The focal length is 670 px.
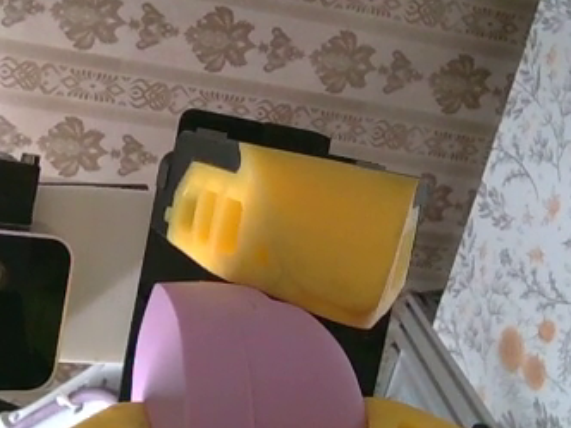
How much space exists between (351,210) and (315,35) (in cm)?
61.8

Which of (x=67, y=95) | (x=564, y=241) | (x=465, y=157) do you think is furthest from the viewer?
(x=465, y=157)

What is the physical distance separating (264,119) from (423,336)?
31.5 centimetres

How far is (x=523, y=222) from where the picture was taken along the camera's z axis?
25.21 inches

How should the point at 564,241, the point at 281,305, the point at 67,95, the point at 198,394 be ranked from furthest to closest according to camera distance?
the point at 67,95 > the point at 564,241 > the point at 281,305 > the point at 198,394

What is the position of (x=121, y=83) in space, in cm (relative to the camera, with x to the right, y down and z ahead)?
(-17.3, -13.7, 69.3)

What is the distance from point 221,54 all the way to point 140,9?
94 mm

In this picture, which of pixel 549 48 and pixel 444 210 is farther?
pixel 444 210

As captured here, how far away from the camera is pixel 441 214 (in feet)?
2.686

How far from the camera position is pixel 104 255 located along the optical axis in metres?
0.184

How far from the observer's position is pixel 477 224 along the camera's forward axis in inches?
28.34

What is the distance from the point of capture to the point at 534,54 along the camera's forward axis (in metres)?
0.653

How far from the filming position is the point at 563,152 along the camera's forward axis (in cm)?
59.3

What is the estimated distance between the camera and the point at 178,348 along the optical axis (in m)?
0.083

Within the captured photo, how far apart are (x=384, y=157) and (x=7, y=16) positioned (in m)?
0.432

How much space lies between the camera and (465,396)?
27.67 inches

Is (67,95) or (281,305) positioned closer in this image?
(281,305)

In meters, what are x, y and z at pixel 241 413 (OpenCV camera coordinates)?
(-0.005, 0.023, 0.078)

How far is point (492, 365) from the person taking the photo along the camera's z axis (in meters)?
0.661

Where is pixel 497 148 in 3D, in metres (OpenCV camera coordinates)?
(0.217, -0.068, 0.699)

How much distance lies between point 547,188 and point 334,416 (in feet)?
1.879

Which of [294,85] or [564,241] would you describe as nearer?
[564,241]
